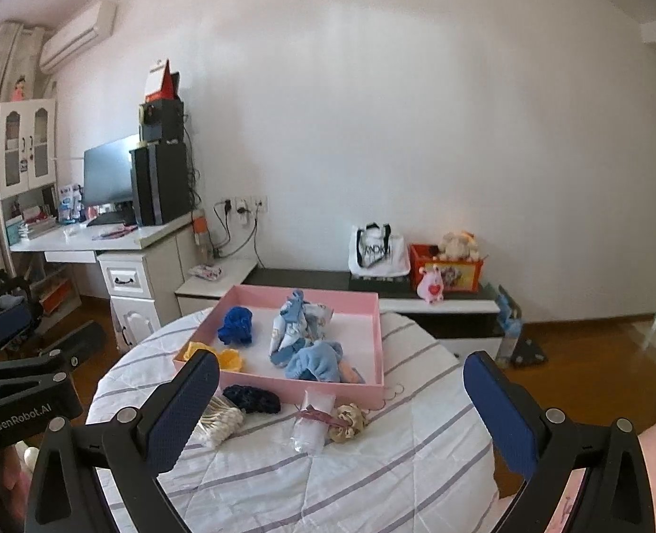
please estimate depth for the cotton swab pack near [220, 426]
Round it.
around 0.3 meters
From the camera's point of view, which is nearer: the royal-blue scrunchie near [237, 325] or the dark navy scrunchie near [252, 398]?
the dark navy scrunchie
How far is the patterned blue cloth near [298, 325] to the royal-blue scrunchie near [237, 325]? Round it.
around 0.1 meters
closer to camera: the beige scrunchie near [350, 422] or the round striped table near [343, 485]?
the round striped table
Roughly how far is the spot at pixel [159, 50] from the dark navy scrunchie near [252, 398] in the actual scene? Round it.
around 2.0 meters
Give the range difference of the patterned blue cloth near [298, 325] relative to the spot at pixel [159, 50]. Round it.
around -0.8 meters
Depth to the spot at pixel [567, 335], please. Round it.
around 1.6 meters
